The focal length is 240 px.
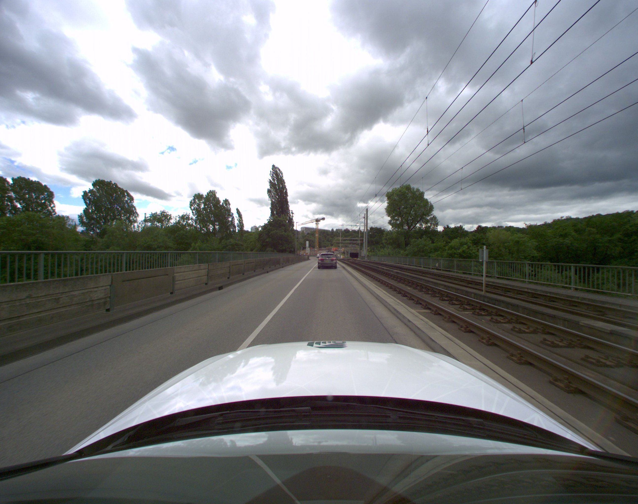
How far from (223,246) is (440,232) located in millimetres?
63545

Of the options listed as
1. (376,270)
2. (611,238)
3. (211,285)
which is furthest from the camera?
(611,238)

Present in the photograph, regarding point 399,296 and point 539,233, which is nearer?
point 399,296

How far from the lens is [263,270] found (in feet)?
56.1

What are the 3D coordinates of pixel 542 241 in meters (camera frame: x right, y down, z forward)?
(58.71, -2.44, 63.85)

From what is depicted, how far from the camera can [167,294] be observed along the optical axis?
23.7ft

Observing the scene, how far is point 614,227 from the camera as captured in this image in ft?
190

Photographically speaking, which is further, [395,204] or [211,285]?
[395,204]

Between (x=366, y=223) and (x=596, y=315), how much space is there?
49344 mm

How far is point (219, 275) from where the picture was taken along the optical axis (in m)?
10.5

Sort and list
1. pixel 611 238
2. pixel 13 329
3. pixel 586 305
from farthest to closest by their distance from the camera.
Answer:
pixel 611 238 → pixel 586 305 → pixel 13 329

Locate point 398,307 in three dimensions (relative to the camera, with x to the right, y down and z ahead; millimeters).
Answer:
(1860, 1386, 5920)

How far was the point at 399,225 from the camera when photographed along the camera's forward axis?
7943 cm

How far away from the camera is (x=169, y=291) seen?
7149mm

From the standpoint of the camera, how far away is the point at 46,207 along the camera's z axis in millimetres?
72774

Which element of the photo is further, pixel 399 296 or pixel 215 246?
pixel 215 246

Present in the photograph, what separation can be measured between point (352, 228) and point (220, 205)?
41842 mm

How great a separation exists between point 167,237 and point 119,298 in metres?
73.2

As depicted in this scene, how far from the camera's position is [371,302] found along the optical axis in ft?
23.8

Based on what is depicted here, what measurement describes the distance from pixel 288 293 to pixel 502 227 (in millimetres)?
81701

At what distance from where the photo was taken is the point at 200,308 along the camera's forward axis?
6.53 metres

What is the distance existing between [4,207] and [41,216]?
17.3m

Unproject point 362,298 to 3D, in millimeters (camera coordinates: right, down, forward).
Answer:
(1266, 1532, 7656)
